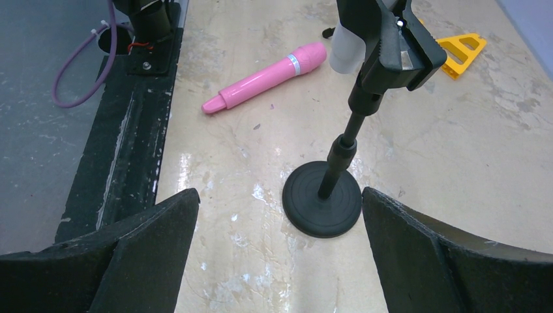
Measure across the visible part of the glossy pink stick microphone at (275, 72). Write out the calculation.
True span ≈ 23.2 cm
Opposite edges: (201, 107), (325, 50)
Span in the image = √((325 - 201)² + (107 - 50)²) = 136 px
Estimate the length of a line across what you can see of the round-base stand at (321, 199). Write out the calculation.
True span ≈ 10.7 cm
Opposite edges: (285, 183), (358, 216)
Span in the image = √((358 - 285)² + (216 - 183)²) = 80 px
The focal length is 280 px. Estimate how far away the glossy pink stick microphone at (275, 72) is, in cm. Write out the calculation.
Distance from the camera = focal length × true span / span in the image = 280 × 23.2 / 136 = 47.8 cm
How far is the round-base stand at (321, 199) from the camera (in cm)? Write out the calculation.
Distance from the camera = focal length × true span / span in the image = 280 × 10.7 / 80 = 37.5 cm
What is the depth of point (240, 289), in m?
0.34
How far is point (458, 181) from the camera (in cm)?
42.1
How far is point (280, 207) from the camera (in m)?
0.39
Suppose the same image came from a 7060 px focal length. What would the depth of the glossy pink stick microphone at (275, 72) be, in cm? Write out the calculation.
Distance from the camera = focal length × true span / span in the image = 7060 × 23.2 / 136 = 1204.4 cm
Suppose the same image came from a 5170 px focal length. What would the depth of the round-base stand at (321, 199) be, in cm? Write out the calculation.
Distance from the camera = focal length × true span / span in the image = 5170 × 10.7 / 80 = 691.5 cm
